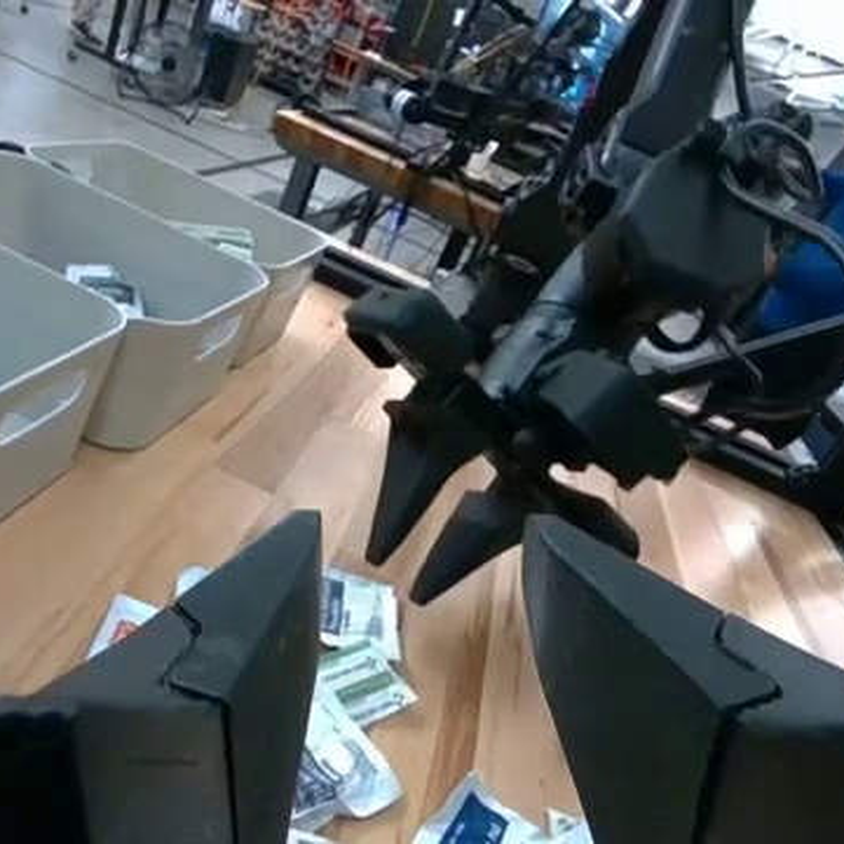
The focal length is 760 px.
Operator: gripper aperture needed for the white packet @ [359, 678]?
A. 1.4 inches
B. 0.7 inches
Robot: A
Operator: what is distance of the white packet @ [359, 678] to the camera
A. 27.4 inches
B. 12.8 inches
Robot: B
